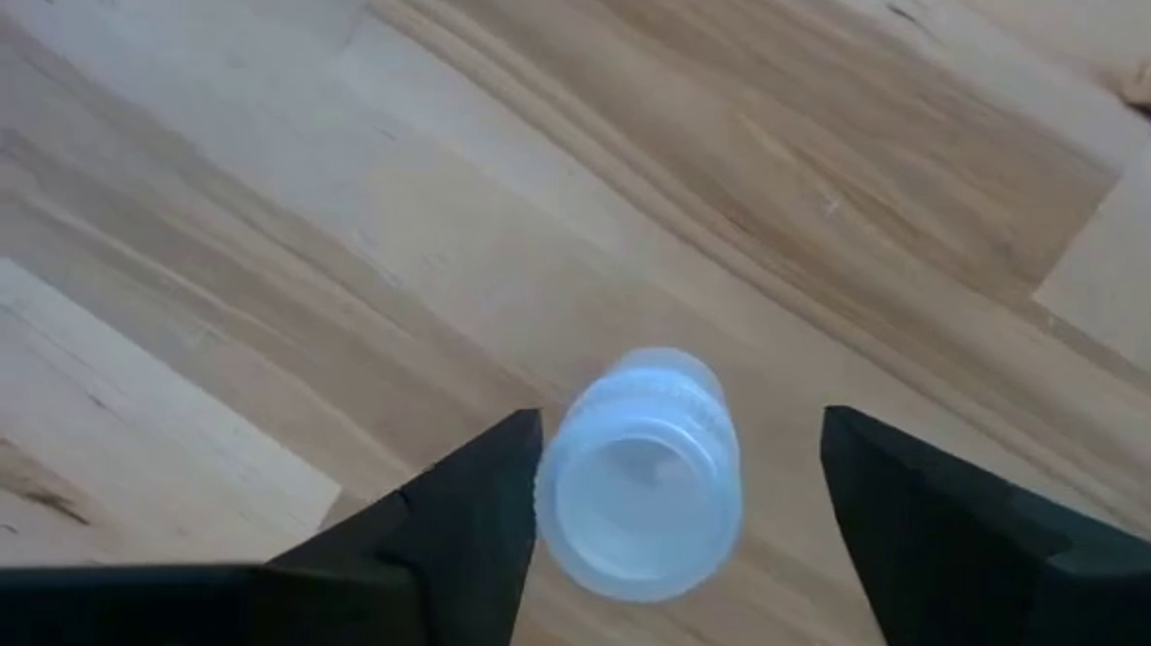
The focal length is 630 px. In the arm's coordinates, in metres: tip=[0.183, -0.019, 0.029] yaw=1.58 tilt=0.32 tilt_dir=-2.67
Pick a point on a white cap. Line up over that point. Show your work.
White cap: pixel (641, 472)
Going straight down, the gripper lands at: (695, 431)
Error right in the image ~ -0.008 m
Error up in the image ~ -0.005 m
Image right, in the arm's axes = (cos(yaw), sin(yaw)) = (cos(1.58), sin(1.58)) = (-0.009, 1.000)
Image up, in the arm's axes = (-sin(yaw), cos(yaw)) = (-1.000, -0.009)
Move = error right * image right + error up * image up = -0.008 * (-0.009, 1.000) + (-0.005) * (-1.000, -0.009) = (0.005, -0.008) m
New position = tip + move = (0.183, -0.019) + (0.005, -0.008) = (0.188, -0.027) m
Length of the move = sqrt(0.005**2 + (-0.008)**2) = 0.009 m
Lined up already (within 0.02 m)? 0.009 < 0.02, so yes
